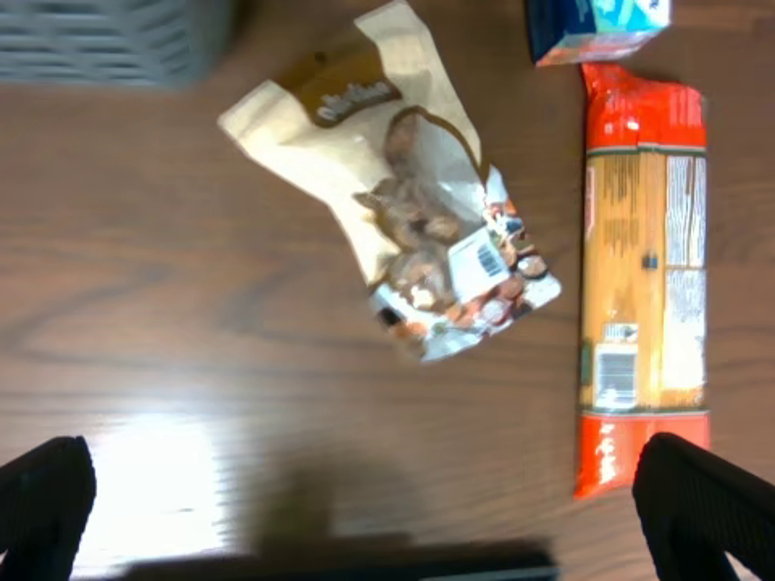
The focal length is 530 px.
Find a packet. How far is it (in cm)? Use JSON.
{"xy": [354, 126], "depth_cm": 31.4}
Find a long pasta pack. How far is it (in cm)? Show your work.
Position in the image: (645, 275)
Edge pixels: (584, 280), (705, 282)
Apparent span = √((705 - 584)² + (282 - 280)²) = 121 px
Real span ≈ 8.2 cm
Depth = focal length × real span / apparent span = 530 × 8.2 / 121 = 35.9 cm
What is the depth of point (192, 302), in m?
0.344
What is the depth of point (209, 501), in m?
0.348
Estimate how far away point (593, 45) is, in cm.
34.7
